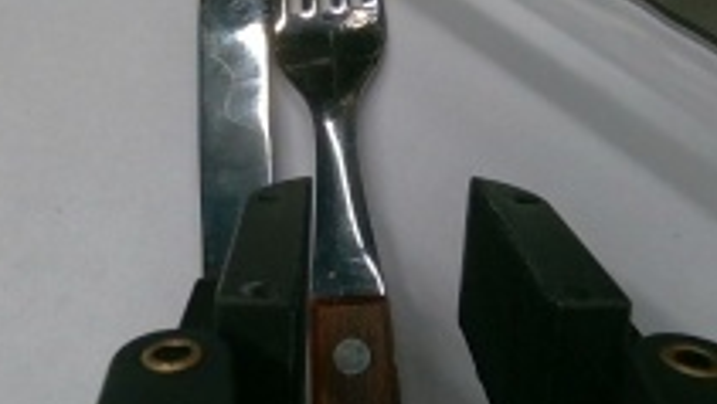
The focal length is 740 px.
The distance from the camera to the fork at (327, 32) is 151 mm.
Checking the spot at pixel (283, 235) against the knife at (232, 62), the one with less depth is the spot at pixel (283, 235).
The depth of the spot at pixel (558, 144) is 141 mm.
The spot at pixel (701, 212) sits 134 mm from the camera.
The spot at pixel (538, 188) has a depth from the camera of 137 mm.
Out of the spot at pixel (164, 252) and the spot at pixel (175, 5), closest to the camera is the spot at pixel (164, 252).
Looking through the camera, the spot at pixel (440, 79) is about 148 mm away.
